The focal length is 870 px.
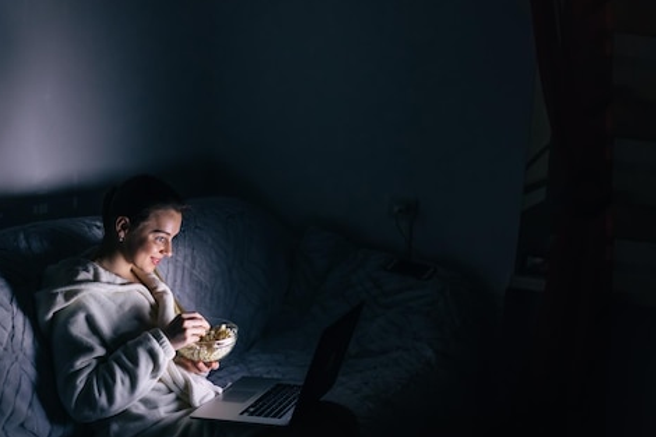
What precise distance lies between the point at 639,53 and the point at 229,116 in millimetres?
1561

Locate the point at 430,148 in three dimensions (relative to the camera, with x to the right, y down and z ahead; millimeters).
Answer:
(382, -260, 3236)

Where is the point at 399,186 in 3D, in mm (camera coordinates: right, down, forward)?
(273, -122, 3296)

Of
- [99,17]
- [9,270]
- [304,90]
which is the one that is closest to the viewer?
[9,270]

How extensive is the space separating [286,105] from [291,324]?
2.93 ft

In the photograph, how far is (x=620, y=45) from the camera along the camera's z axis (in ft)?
9.62

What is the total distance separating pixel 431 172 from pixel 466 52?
0.45 m

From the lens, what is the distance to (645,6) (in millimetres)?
2939

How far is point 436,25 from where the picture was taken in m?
3.18

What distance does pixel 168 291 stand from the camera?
2.19 meters

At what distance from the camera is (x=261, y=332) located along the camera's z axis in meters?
2.98

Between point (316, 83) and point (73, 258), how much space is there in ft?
4.95

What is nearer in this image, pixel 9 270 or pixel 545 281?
pixel 9 270

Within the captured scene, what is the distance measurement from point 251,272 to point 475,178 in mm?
897

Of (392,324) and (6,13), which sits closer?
(6,13)

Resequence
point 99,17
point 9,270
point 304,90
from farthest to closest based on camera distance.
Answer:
point 304,90 → point 99,17 → point 9,270

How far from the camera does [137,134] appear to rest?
3056 millimetres

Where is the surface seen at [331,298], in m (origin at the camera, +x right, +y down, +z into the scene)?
(0.01, 0.28, 3.09)

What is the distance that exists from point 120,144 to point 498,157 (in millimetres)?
1341

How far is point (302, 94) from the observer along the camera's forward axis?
3.39 meters

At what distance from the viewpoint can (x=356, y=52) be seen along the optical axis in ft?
10.8

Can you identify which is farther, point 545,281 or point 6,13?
point 545,281

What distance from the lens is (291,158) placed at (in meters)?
3.44
